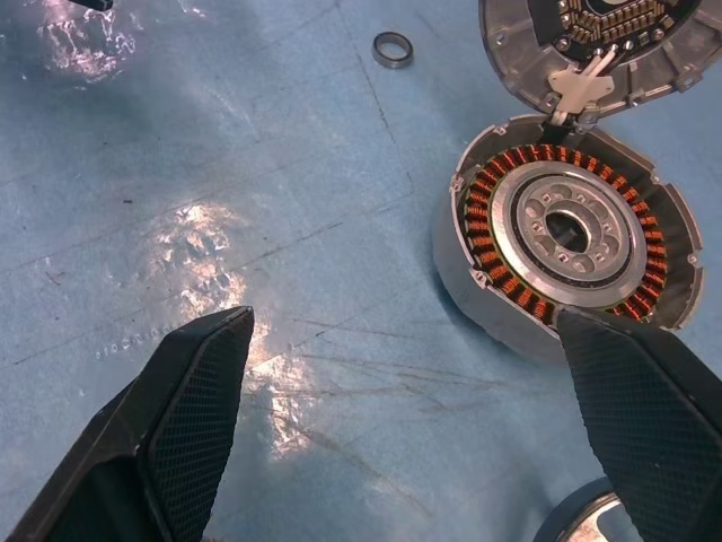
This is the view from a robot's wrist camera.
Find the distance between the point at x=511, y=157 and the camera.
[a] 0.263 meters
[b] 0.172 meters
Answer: b
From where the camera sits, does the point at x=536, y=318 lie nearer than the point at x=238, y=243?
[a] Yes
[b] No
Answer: a
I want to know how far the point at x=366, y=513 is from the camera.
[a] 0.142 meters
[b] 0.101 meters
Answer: a
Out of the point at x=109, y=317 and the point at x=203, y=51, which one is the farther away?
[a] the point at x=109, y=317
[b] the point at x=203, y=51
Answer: b
